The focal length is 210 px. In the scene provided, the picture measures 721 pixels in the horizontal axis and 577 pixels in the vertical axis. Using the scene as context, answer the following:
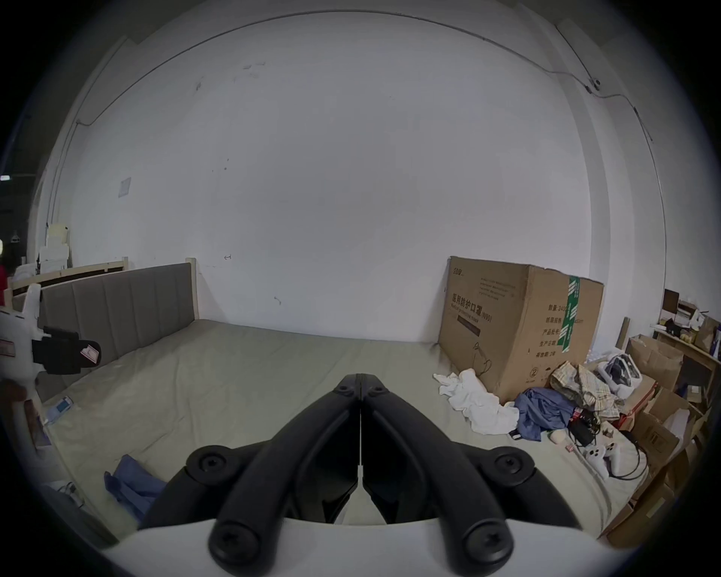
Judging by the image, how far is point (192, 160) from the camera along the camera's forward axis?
0.972 m

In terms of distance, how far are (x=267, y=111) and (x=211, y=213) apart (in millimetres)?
731

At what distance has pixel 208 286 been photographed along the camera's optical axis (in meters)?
1.127

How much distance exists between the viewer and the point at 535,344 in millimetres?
530

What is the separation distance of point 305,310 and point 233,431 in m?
0.788

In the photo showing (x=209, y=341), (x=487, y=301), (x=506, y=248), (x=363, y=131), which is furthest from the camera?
(x=506, y=248)

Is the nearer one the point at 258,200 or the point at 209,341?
the point at 209,341

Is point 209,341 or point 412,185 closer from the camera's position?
point 209,341

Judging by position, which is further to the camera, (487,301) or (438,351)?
(438,351)

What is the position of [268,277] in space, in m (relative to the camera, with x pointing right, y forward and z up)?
(-0.510, 1.123, 0.067)

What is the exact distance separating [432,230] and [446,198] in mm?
202

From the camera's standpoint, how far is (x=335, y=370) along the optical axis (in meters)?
0.801

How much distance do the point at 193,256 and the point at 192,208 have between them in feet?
1.020

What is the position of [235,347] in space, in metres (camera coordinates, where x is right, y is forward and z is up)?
(-0.578, 0.861, -0.268)

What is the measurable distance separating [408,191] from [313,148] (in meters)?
0.579

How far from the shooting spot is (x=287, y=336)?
1085 mm

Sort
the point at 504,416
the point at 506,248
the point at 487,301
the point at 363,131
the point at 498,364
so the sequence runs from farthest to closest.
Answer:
the point at 506,248 → the point at 363,131 → the point at 487,301 → the point at 498,364 → the point at 504,416

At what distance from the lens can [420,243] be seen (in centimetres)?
109.3

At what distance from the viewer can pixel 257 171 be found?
1017 millimetres

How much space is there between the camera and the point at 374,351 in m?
1.003

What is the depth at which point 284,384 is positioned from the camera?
661 millimetres

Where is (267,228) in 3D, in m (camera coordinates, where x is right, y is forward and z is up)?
(-0.509, 1.077, 0.334)

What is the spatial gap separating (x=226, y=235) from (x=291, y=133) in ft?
2.320
